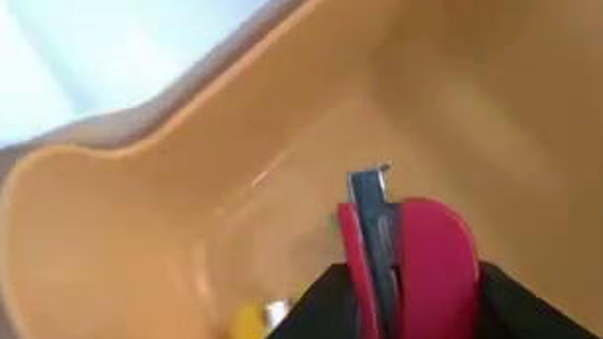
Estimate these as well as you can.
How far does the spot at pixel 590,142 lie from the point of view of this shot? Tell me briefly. 20 centimeters or so.
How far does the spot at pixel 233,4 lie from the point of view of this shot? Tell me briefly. 24 centimeters or so.
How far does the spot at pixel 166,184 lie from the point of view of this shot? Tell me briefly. 20 centimeters or so.
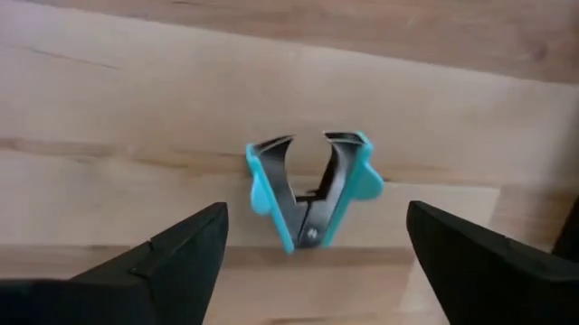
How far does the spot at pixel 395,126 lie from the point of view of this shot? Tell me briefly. 13 centimeters or so.
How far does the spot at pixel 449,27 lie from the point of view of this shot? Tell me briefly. 12 centimeters or so.
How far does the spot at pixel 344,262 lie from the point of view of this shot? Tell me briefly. 16 centimeters or so.
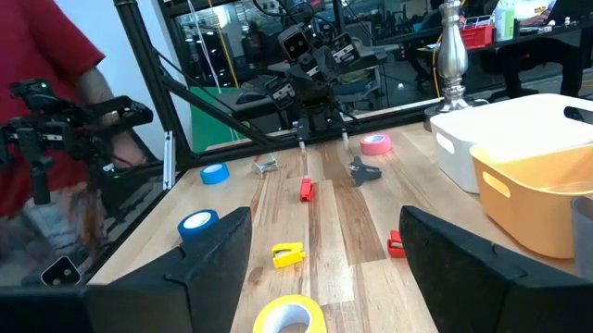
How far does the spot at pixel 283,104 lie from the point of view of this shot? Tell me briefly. 59 centimeters or so.
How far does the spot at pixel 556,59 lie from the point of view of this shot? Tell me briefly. 214 centimeters or so.
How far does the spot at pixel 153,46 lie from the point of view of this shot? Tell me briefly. 68 centimeters or so.
